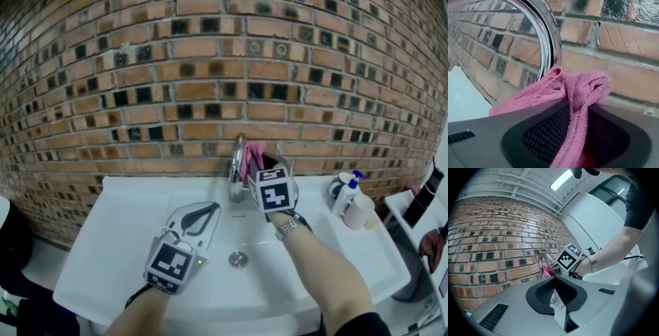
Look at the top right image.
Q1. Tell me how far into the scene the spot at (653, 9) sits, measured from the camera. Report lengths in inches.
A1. 4.3 inches.

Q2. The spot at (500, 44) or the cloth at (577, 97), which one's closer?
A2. The cloth at (577, 97).

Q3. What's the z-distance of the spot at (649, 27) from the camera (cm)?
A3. 11.9 centimetres.

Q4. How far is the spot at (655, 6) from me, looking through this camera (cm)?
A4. 10.6 centimetres.

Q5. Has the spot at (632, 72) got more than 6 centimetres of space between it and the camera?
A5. Yes.

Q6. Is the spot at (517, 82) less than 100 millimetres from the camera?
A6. No.

